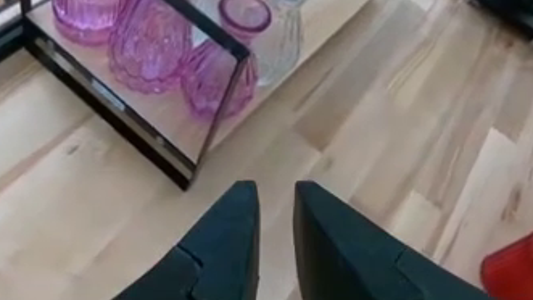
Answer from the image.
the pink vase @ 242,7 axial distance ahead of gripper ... 0.262 metres.
